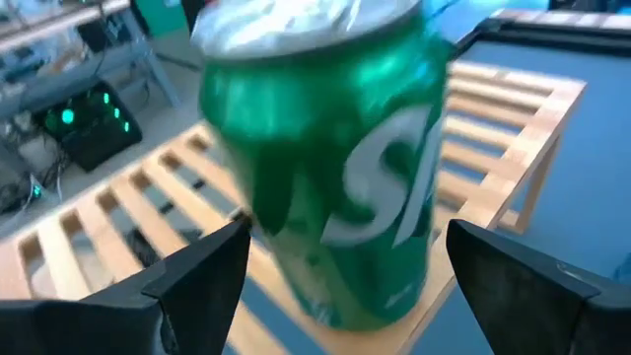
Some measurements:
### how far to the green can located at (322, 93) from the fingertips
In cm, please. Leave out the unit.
5.7

